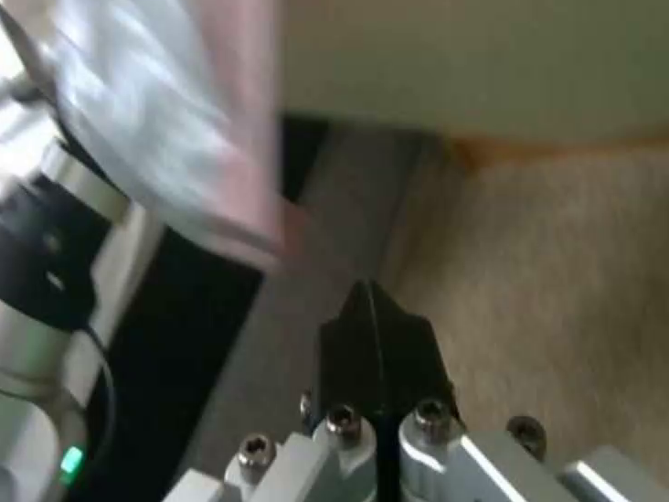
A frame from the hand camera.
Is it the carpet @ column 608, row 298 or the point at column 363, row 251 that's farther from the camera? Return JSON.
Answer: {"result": "point at column 363, row 251"}
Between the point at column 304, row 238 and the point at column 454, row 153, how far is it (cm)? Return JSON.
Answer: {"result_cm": 26.1}
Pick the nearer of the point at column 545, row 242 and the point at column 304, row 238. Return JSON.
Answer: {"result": "point at column 545, row 242"}
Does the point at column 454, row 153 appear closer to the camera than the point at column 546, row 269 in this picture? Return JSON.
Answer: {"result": false}
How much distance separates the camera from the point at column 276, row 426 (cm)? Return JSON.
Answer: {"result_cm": 60.7}
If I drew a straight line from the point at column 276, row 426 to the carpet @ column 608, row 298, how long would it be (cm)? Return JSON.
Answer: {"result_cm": 41.6}
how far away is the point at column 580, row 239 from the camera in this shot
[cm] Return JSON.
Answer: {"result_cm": 49.0}
